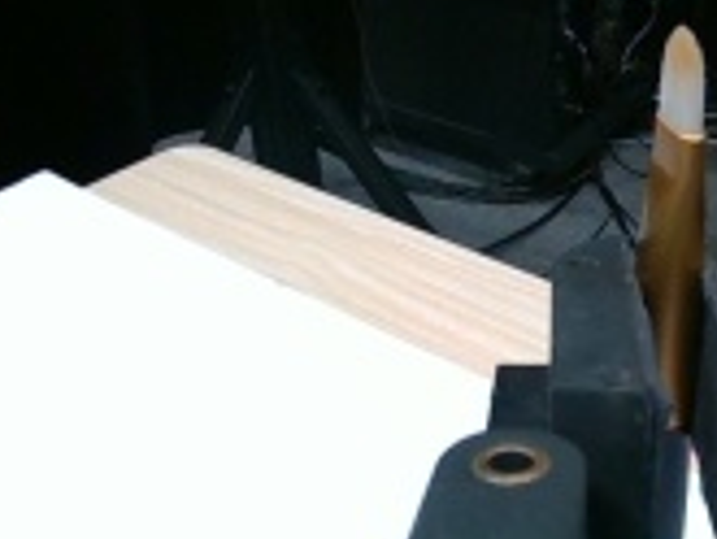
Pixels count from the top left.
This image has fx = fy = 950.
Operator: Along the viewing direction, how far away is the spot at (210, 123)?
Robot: 69.7 in.
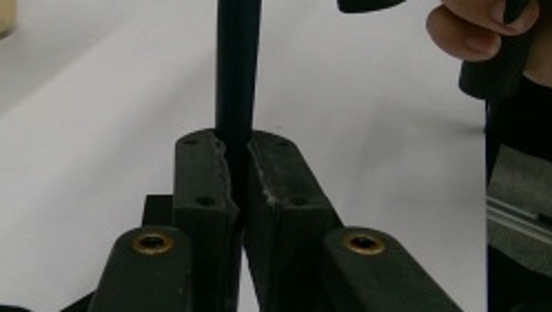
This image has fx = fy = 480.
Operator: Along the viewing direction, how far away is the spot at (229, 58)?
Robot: 3.3 in.
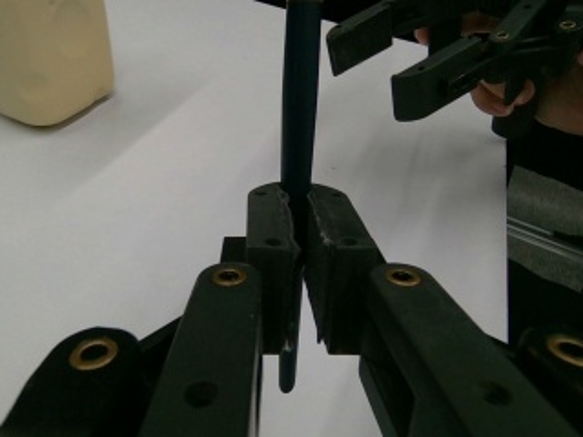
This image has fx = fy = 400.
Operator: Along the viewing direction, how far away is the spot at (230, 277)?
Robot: 2.9 in.
